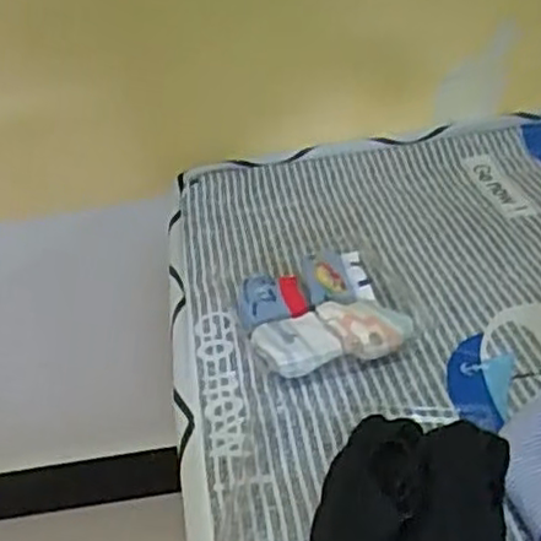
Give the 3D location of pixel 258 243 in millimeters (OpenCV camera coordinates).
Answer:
(-12, -26, 752)

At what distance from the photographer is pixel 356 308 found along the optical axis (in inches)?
22.72

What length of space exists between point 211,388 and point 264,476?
0.093 meters

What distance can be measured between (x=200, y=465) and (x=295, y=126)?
851 millimetres

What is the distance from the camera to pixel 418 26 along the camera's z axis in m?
0.938

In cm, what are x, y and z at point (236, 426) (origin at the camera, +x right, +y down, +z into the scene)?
(-2.2, 10.1, 51.0)

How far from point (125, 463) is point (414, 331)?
0.577m

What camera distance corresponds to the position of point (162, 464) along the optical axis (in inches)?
40.46

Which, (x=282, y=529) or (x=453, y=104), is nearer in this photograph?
(x=282, y=529)

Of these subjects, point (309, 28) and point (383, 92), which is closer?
point (309, 28)

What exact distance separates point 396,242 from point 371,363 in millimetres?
166

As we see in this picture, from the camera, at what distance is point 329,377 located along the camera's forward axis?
0.554 metres

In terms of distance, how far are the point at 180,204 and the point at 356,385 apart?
30.7 cm

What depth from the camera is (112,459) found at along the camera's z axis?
3.313 feet

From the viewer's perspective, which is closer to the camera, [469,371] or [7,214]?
[469,371]

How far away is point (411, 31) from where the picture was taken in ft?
3.110

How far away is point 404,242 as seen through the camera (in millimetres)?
693

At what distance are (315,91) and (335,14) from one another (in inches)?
10.28

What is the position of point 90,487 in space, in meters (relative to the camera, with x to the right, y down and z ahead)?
(-0.239, 0.288, 1.033)

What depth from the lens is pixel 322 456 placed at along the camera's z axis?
488 millimetres

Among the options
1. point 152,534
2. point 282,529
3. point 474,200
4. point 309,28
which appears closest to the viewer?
point 282,529

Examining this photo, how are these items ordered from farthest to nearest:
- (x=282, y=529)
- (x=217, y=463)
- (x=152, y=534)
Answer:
1. (x=152, y=534)
2. (x=217, y=463)
3. (x=282, y=529)

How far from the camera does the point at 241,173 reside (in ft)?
2.640
